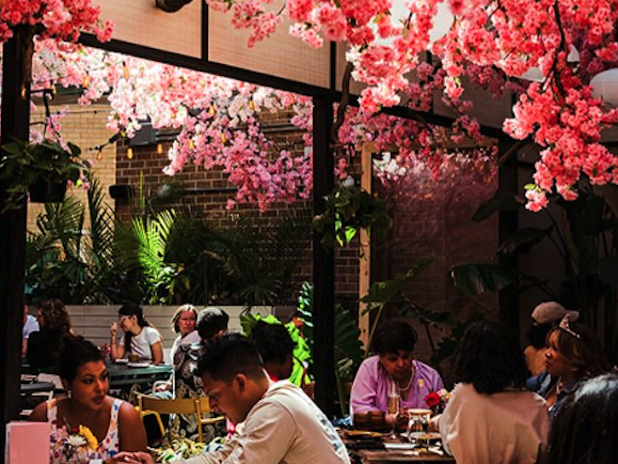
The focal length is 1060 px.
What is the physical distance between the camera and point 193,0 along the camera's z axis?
6.55m

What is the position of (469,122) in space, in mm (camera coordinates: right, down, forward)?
(1362, -931, 9021)

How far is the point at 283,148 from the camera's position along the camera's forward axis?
1247cm

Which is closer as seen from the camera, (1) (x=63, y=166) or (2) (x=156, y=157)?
(1) (x=63, y=166)

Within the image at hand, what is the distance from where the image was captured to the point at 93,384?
423cm

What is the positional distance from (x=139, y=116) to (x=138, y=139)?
318 centimetres

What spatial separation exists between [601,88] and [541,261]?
4.16m

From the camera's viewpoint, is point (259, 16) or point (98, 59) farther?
point (98, 59)

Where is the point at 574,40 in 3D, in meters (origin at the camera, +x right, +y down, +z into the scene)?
(2.20, -1.58, 8.78)

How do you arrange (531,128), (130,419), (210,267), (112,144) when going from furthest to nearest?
(112,144), (210,267), (531,128), (130,419)

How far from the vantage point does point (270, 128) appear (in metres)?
12.6

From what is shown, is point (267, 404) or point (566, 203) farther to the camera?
point (566, 203)

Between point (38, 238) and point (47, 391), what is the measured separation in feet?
19.6

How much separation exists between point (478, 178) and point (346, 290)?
1.86m

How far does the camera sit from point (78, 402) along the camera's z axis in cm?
426

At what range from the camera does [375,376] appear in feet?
19.8

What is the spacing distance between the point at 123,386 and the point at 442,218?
3.39 m

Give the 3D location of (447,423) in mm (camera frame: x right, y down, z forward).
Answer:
(559, 772, 4275)

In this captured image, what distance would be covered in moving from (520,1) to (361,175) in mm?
4058

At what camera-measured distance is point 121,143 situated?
14.3 meters

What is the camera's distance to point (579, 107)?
20.9 feet

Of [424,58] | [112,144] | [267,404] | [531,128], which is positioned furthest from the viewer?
[112,144]

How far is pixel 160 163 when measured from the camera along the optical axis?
13.8 metres
